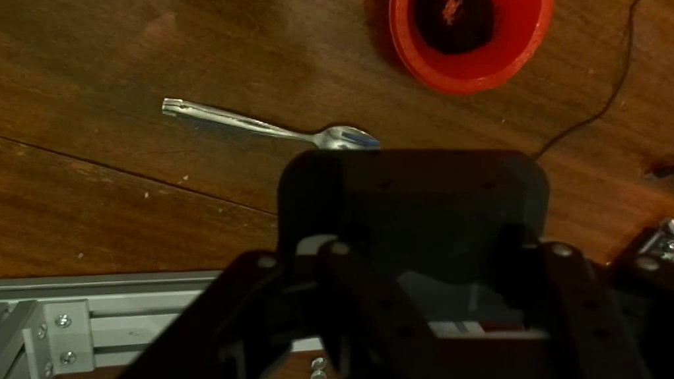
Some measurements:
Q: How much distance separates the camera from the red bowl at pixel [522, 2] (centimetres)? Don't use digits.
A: Forty-four centimetres
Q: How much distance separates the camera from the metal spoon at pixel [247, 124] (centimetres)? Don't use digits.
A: Forty-five centimetres
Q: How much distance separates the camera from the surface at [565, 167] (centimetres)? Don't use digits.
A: Fifty-six centimetres
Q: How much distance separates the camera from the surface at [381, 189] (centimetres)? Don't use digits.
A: Fifteen centimetres
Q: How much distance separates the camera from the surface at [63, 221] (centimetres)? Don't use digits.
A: Forty-five centimetres
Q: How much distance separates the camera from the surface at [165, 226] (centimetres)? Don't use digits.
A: Forty-eight centimetres
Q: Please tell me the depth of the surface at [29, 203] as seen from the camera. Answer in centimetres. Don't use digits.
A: Forty-four centimetres
